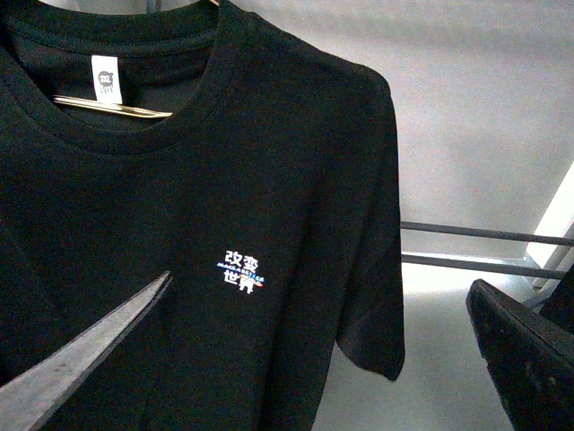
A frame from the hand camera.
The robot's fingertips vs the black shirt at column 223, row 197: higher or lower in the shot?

lower

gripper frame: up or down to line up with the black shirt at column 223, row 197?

down

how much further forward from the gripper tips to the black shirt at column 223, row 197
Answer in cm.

17.7

